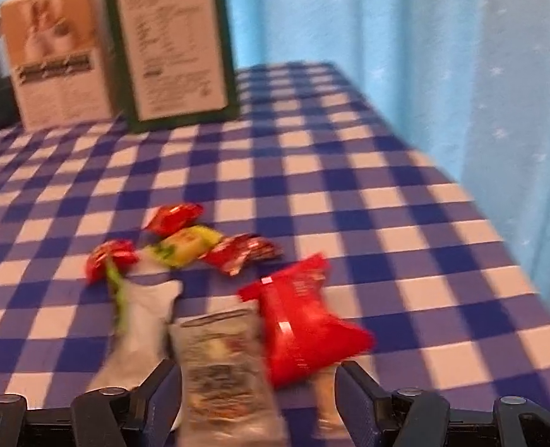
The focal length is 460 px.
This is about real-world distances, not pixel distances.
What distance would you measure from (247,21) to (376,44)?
8.59 inches

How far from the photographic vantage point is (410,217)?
0.327 meters

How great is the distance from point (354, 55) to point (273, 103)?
27.6 cm

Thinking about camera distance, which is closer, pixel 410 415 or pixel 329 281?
pixel 410 415

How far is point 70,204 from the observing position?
37.6 cm

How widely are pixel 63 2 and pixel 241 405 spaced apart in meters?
0.513

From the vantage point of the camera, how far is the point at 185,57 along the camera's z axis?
1.510 ft

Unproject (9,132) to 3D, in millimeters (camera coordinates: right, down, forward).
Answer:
(-366, -133, 574)

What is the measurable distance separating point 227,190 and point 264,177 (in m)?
0.033

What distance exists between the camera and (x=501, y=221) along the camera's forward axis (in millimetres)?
824

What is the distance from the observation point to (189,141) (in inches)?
18.28

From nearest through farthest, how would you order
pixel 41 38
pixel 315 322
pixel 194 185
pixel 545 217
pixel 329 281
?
pixel 315 322 → pixel 329 281 → pixel 194 185 → pixel 41 38 → pixel 545 217

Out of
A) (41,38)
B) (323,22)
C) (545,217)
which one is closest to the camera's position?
(41,38)

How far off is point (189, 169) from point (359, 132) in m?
0.164

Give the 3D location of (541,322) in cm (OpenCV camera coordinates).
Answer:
(14.9, 5.3, 22.9)

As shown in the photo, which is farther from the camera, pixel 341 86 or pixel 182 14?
pixel 341 86

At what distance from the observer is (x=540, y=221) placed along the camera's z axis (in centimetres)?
79.5

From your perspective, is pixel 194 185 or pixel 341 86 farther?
pixel 341 86

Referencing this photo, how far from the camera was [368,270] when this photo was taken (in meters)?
0.282

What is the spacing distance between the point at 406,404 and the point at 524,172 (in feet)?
2.622

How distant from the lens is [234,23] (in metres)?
0.748

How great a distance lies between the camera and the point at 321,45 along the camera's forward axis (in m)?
0.727

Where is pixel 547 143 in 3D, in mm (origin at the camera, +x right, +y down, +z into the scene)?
(471, -146, 714)
